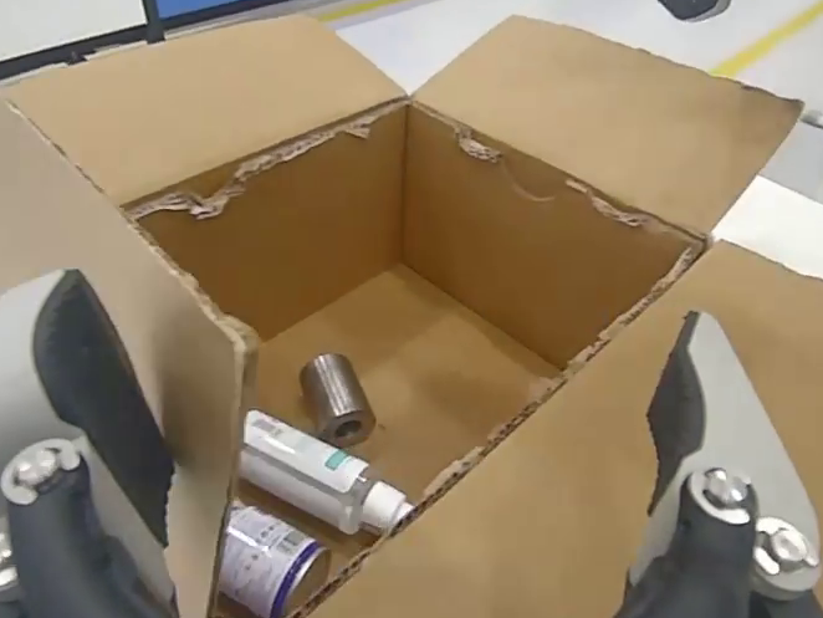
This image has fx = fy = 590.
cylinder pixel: column 341, row 399
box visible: YES
